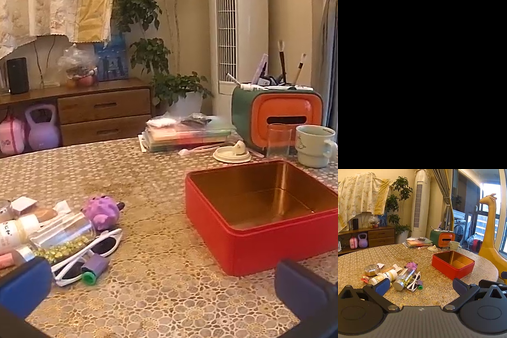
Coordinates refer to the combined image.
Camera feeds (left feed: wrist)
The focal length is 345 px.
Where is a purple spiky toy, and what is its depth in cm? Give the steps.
Location: (102, 209)
Edges: (85, 204), (118, 223)
Span in pixels = sqrt((118 - 85)^2 + (223 - 204)^2) = 38 px
Real span: about 5.3 cm
Distance = focal length * real span / span in pixels = 345 * 5.3 / 38 = 48.1 cm
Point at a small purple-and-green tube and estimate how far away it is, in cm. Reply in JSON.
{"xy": [94, 268], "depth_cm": 38.4}
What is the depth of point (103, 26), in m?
1.753
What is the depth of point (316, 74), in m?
1.620
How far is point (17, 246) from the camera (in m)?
0.416
